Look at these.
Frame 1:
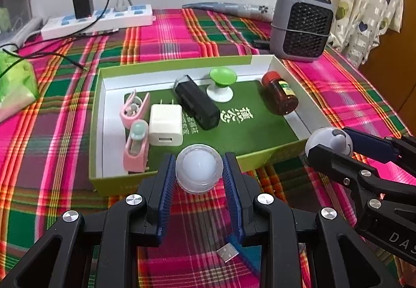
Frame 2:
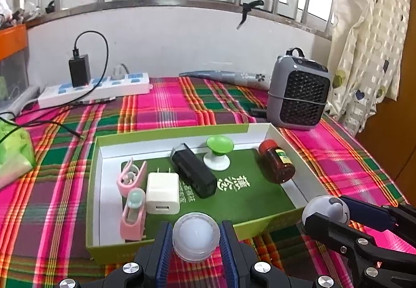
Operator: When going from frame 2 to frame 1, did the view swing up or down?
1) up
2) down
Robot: 2)
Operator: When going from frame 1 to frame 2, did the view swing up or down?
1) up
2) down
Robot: 1)
